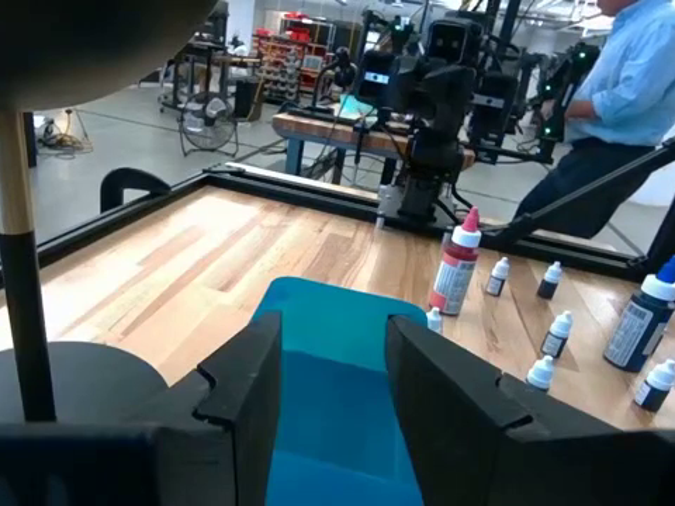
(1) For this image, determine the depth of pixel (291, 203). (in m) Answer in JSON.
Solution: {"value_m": 0.790}
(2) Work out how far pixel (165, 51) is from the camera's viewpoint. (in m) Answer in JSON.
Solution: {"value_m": 0.173}
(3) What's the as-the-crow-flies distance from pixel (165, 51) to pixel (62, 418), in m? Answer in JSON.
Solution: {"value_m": 0.213}
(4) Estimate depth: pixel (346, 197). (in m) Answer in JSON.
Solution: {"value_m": 0.819}
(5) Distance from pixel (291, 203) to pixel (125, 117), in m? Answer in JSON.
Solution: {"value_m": 5.287}
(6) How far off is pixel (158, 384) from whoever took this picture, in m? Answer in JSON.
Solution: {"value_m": 0.293}
